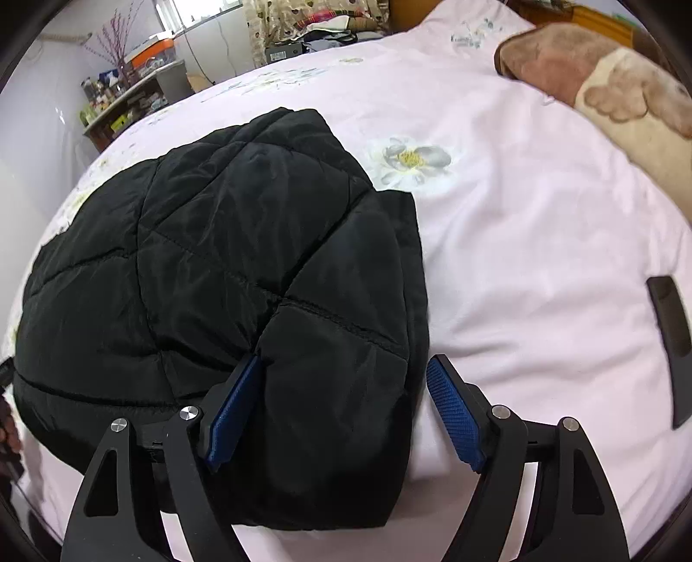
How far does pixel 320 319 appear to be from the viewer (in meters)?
0.109

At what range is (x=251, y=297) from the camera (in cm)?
11.5

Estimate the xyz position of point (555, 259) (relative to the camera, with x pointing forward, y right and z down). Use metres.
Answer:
(0.149, 0.155, -0.023)

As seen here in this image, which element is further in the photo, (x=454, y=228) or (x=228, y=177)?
(x=454, y=228)

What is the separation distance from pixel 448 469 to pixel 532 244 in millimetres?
161

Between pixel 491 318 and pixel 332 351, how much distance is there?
9.7cm

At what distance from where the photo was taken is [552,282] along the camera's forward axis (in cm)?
14.1

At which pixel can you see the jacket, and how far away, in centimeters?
(216,259), 11.8 centimeters

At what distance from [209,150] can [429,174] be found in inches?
7.04

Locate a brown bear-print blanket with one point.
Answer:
(605, 87)

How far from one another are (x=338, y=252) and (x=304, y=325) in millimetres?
36

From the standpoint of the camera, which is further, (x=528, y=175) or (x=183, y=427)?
(x=528, y=175)

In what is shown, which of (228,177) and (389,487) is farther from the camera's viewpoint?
(228,177)

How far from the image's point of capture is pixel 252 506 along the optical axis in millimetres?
81

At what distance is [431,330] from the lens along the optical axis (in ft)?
0.464

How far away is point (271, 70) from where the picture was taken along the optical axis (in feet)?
2.053

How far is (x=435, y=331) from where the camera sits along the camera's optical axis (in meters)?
0.141

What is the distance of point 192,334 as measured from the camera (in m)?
0.109

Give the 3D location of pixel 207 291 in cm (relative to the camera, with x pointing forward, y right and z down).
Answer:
(11.3, -6.4, 0.0)
